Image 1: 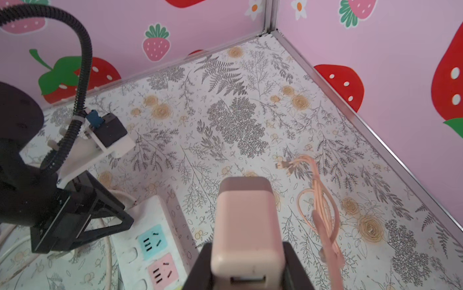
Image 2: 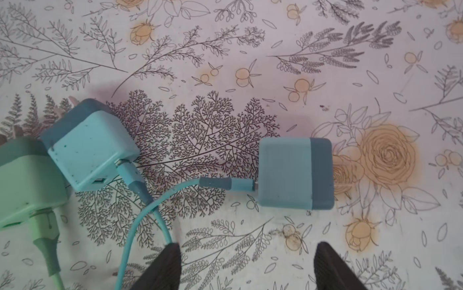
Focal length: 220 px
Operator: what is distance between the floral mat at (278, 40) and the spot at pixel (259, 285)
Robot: 171 millimetres
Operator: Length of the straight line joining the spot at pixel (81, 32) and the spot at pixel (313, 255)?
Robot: 248 millimetres
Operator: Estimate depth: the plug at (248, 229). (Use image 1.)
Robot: 85 millimetres
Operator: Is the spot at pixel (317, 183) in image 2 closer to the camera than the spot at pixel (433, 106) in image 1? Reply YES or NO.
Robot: YES
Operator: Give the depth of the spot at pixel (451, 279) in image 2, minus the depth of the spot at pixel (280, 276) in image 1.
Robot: 60 millimetres
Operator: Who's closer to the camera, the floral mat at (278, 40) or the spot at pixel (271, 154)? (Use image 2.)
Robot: the spot at pixel (271, 154)
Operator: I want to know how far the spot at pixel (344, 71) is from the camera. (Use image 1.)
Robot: 468 millimetres
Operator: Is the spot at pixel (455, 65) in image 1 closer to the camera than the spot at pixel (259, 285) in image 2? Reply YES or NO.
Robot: NO
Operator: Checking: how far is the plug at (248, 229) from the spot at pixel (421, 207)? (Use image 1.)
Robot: 430 millimetres
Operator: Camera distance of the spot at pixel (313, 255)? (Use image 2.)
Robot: 151 millimetres
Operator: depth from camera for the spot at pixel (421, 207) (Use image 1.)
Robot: 364 millimetres
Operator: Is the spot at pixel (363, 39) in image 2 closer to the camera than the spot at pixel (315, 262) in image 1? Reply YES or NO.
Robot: YES
